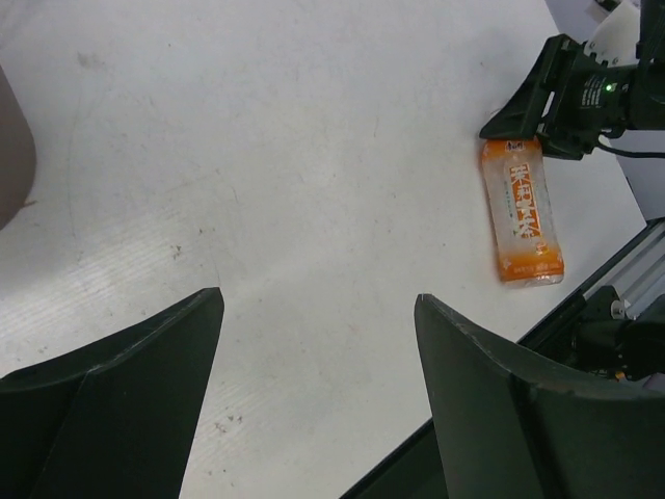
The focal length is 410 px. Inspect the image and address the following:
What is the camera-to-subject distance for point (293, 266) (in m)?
0.39

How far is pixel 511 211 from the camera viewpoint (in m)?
0.47

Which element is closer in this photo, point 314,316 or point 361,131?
point 314,316

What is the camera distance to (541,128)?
17.61 inches

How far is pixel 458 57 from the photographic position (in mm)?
510

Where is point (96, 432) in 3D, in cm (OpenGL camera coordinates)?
(-4.2, -3.2, -7.3)

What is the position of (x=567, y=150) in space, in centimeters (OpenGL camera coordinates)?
(25.1, 11.0, -42.8)

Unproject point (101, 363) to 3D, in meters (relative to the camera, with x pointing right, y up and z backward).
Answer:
(-0.046, -0.022, -0.081)

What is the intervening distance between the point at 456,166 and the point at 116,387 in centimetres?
46.6

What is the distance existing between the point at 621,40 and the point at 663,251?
398mm

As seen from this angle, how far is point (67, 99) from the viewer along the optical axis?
12.87 inches

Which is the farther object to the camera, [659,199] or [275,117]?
[659,199]

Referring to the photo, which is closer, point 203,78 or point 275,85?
point 203,78

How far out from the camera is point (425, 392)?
426 mm

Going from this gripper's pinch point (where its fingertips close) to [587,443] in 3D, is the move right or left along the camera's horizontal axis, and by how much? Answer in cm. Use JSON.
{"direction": "right", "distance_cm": 3.8}

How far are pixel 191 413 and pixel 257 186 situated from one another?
284 mm

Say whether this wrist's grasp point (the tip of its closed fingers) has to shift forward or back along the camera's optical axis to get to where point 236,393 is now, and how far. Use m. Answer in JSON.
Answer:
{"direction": "forward", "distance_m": 0.200}

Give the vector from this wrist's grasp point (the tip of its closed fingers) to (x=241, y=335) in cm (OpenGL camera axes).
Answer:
(-7.3, -5.4, -20.9)

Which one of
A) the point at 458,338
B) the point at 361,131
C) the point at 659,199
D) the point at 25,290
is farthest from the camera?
the point at 659,199

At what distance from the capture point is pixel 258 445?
351 millimetres

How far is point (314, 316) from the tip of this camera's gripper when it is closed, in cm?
24.2

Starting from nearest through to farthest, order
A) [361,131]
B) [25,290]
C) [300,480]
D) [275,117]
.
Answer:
[25,290], [300,480], [275,117], [361,131]

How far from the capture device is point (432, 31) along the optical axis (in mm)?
498

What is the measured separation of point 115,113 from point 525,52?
53.1cm

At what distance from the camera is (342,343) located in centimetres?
39.5

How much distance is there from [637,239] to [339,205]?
19.87 inches

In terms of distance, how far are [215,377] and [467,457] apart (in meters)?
0.29
